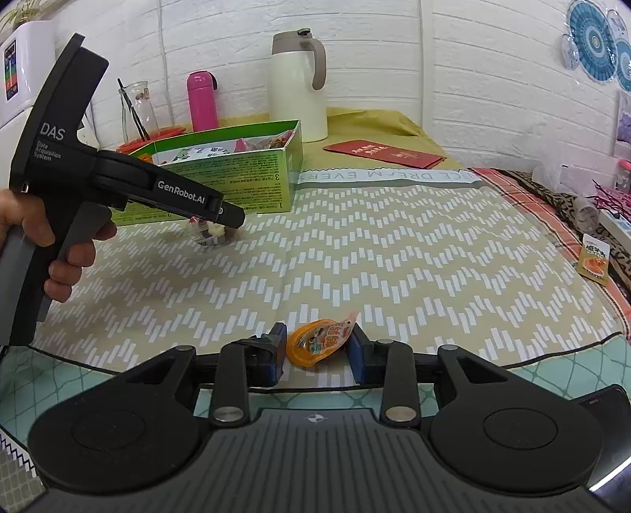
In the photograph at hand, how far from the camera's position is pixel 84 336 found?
17.1 cm

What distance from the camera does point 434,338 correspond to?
0.163 meters

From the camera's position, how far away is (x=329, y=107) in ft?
2.200

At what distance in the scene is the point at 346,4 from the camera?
514mm

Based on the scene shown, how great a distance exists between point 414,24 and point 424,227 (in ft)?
2.051

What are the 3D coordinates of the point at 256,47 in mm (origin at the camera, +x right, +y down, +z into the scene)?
(-149, -516, 583)

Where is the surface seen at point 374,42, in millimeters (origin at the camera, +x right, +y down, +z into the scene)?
(143, -524, 573)

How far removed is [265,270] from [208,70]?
0.664m

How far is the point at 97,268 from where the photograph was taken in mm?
247

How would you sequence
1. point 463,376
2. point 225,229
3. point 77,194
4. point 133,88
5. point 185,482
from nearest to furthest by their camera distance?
point 185,482 → point 463,376 → point 77,194 → point 225,229 → point 133,88

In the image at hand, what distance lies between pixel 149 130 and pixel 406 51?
66.1 centimetres

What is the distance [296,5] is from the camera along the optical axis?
51.9 cm

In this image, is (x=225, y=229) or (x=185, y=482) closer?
(x=185, y=482)

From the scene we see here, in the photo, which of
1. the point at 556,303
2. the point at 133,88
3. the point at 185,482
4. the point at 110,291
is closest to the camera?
the point at 185,482

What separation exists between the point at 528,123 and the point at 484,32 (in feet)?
0.981

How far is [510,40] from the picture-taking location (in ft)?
1.667

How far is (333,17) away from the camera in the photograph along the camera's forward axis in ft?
1.762

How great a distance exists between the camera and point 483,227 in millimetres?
270

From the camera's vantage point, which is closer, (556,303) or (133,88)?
(556,303)

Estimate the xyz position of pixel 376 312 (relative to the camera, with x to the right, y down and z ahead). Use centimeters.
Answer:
(3.9, 3.6, 18.7)

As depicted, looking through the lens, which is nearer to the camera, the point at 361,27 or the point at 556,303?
the point at 556,303

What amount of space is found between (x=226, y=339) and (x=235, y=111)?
679 millimetres

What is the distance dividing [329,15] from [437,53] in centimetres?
28.5
